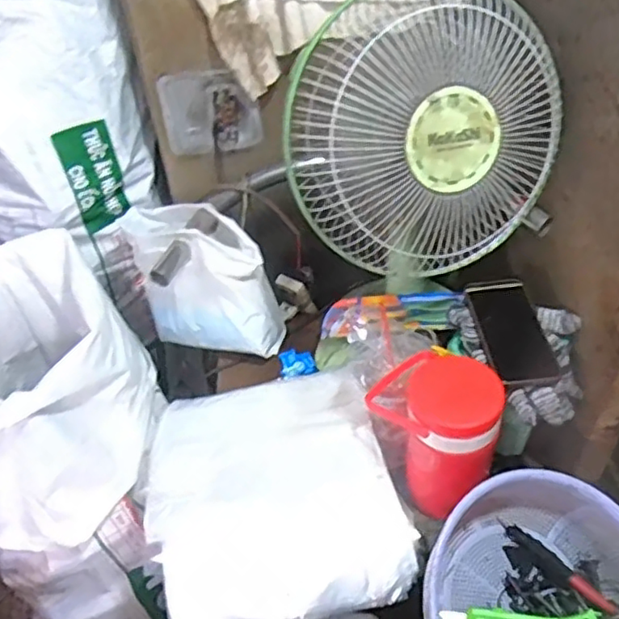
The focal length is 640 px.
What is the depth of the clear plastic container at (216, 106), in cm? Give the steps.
Edges: (161, 114), (260, 114)
Physical size ≈ 16.4 cm
Size in pixels = 260 − 161 = 99 px
Depth = focal length × physical size / size in pixels = 640 × 16.4 / 99 = 106.0 cm
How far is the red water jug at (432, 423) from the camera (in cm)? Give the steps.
Edges: (414, 353), (478, 483)
Physical size ≈ 18.1 cm
Size in pixels = √((478 − 414)² + (483 − 353)²) = 145 px
Depth = focal length × physical size / size in pixels = 640 × 18.1 / 145 = 79.9 cm
